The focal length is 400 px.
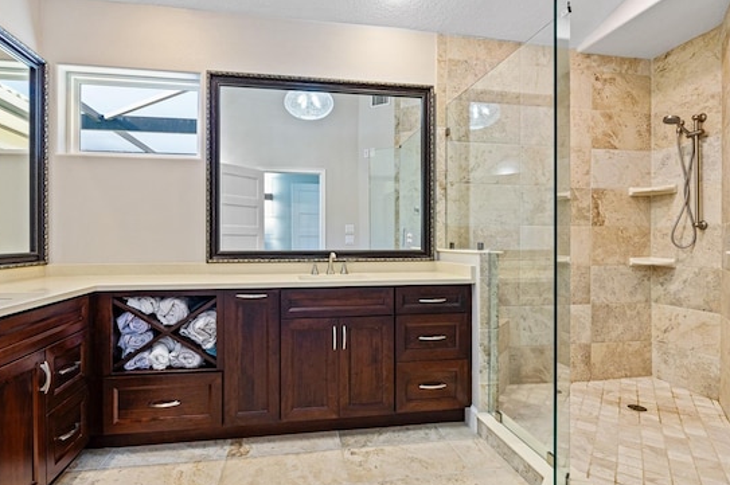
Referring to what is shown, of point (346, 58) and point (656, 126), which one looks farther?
point (656, 126)

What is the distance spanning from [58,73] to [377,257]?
232cm

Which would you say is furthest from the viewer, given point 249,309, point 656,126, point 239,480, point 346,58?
point 656,126

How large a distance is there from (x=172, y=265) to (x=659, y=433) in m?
3.05

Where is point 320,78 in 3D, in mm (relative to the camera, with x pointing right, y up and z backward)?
(-309, 1121, -2700)

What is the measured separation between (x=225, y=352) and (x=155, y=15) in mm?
2149

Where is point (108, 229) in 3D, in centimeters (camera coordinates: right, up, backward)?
(-162, 9, -242)

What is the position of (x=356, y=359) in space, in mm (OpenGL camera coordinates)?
(-52, -669, -2285)

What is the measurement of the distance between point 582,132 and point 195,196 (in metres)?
2.93

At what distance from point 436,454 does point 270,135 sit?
2.14m

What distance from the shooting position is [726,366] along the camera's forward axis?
2667mm

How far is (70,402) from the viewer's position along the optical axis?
5.86 feet

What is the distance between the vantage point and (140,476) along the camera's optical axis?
184cm

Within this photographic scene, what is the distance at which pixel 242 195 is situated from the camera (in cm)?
261

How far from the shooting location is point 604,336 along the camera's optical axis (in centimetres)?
324

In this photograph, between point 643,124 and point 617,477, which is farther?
point 643,124

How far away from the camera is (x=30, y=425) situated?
1.49m

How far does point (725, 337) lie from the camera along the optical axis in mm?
2717

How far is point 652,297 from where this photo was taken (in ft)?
10.8

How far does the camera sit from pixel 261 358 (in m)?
2.17

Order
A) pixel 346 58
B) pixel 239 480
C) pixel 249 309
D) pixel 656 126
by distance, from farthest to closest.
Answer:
pixel 656 126
pixel 346 58
pixel 249 309
pixel 239 480

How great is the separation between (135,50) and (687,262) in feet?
13.4

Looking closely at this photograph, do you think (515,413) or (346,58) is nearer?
(515,413)
